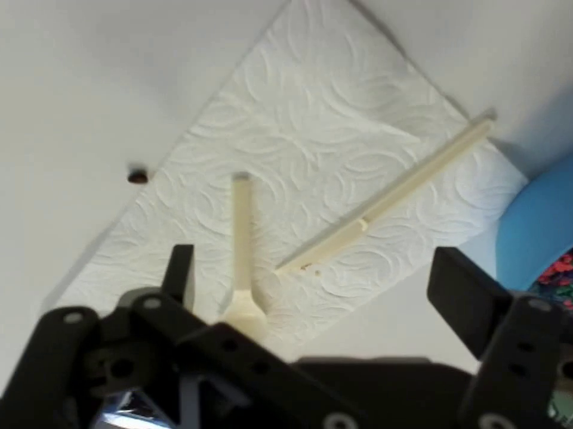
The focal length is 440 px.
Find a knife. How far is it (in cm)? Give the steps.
Position in the image: (399, 194)
Opposite edges: (291, 270), (493, 124)
Span in the image = √((493 - 291)² + (270 - 124)²) = 249 px
True span ≈ 13.9 cm
Depth = focal length · true span / span in the image = 440 · 13.9 / 249 = 24.6 cm
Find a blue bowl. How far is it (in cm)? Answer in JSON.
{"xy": [541, 217], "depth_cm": 21.7}
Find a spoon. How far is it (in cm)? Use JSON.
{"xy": [243, 238], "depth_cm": 26.5}
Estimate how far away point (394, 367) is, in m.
0.10
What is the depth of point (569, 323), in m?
0.11
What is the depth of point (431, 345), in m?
0.36
